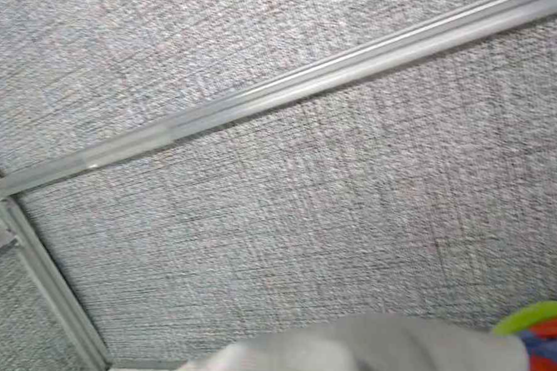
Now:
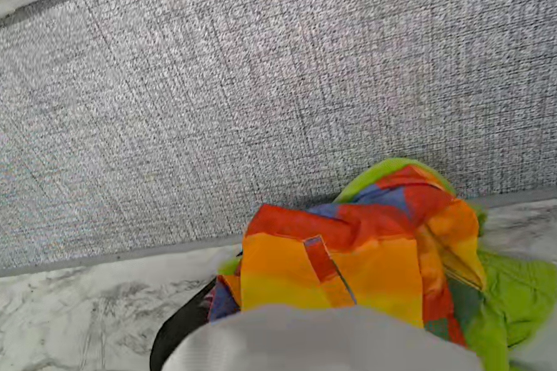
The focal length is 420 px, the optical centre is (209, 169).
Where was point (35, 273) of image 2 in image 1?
[159, 370]
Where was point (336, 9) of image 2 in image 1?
[473, 144]
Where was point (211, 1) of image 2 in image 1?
[342, 135]
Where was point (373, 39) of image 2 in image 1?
[518, 174]
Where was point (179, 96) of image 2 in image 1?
[307, 216]
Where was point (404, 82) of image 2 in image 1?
out of view
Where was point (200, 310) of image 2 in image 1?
out of view
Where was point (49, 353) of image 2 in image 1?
out of view
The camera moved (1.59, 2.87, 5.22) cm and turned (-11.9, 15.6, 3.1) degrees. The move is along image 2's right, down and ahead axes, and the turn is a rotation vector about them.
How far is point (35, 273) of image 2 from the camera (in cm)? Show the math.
In image 1: (159, 370)
Lens distortion: small, but non-square pixels can throw off triangulation
Depth by eye: about 89.9 cm
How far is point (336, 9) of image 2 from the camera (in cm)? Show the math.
In image 1: (473, 144)
Lens distortion: small, but non-square pixels can throw off triangulation
Depth by eye: about 51.6 cm
